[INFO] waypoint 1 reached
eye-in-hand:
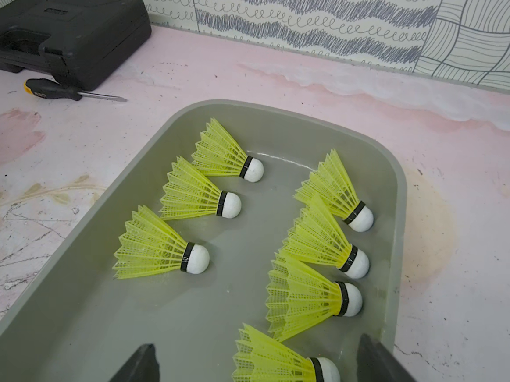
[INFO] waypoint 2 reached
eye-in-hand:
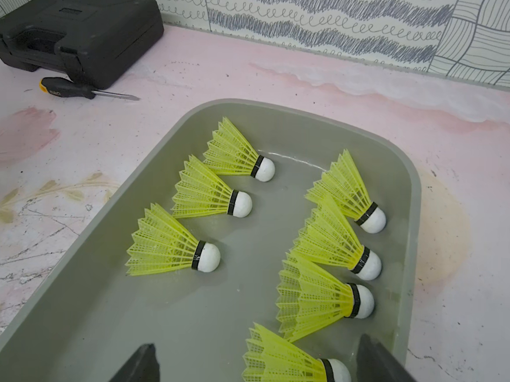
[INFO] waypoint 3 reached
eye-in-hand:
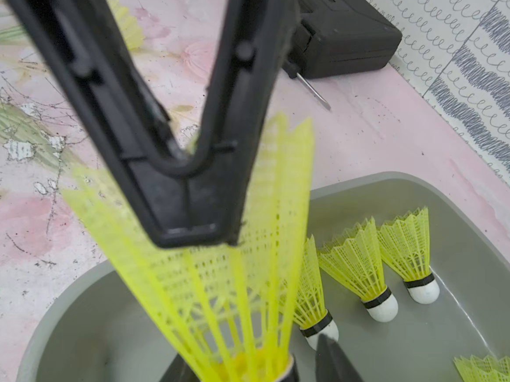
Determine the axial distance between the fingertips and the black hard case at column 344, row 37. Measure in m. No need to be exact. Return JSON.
{"value_m": 0.41}
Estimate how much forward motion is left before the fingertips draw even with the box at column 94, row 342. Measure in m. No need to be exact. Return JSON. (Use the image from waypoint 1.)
{"value_m": 0.11}
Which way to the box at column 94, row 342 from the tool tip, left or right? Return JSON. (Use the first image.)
{"value": "left"}
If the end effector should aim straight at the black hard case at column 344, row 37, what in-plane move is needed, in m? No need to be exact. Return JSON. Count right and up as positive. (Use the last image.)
{"right_m": 0.12, "up_m": 0.08}
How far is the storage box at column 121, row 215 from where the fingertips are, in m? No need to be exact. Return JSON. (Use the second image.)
{"value_m": 0.22}
